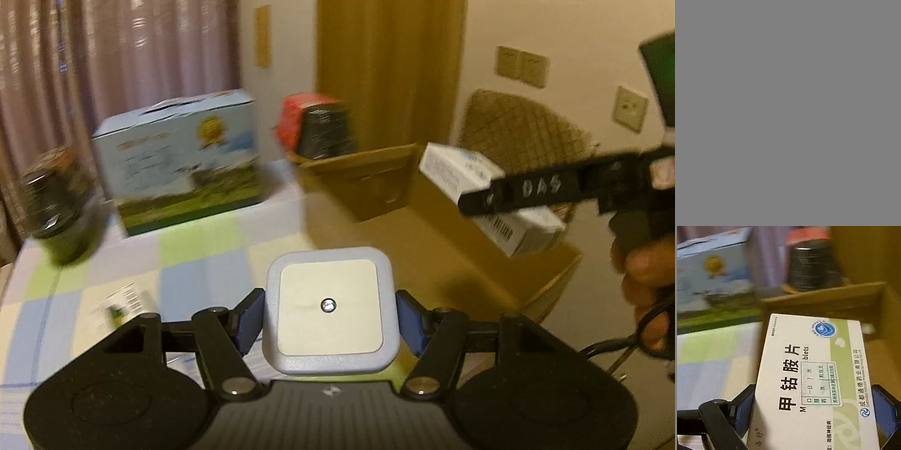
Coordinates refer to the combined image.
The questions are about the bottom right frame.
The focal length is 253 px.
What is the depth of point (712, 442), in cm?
6.6
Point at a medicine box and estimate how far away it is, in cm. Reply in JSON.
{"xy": [815, 386], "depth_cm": 13.6}
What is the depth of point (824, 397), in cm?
13.1
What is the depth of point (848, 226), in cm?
65.3
